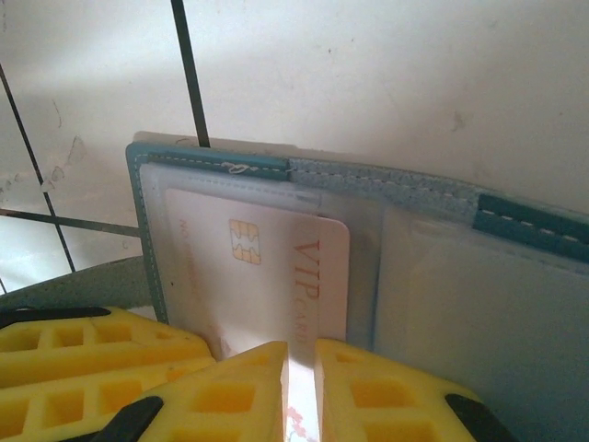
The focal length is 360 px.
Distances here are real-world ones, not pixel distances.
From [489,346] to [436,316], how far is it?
0.035 feet

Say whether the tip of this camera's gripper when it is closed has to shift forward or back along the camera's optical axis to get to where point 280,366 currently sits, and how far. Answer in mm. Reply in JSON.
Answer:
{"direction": "back", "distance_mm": 17}

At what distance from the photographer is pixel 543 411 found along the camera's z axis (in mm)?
67

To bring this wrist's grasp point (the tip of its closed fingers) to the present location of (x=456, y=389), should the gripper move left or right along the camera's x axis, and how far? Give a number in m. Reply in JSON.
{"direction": "right", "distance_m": 0.027}

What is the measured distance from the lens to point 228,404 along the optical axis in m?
0.072

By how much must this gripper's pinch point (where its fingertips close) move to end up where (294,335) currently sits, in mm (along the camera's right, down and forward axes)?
(-2, -6, 1)

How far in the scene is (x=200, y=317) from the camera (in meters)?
0.114

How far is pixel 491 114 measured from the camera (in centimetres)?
6.3

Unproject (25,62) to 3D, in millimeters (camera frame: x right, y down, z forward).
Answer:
(-96, -58, 129)

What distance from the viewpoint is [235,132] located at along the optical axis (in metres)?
0.092

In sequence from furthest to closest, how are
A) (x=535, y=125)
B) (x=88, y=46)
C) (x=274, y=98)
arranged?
(x=88, y=46) > (x=274, y=98) > (x=535, y=125)

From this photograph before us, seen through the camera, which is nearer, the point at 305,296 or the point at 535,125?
the point at 535,125

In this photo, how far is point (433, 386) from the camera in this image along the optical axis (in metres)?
0.069

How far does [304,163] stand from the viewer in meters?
0.083

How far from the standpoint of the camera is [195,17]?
8.6 centimetres

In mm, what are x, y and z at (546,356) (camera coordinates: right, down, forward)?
(44, 23, 63)

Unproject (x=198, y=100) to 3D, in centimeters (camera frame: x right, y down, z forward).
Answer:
(-2.5, -3.2, 9.5)

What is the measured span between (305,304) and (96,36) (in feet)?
0.321

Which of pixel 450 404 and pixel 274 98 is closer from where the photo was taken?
pixel 450 404

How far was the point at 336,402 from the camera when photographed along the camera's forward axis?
0.062m

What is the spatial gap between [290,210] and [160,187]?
45 mm

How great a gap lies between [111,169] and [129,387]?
2.83 inches

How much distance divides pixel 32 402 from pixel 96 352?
0.020 metres

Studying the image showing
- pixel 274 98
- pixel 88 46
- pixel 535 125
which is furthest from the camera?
pixel 88 46

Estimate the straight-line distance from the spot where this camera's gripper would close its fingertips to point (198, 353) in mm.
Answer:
38
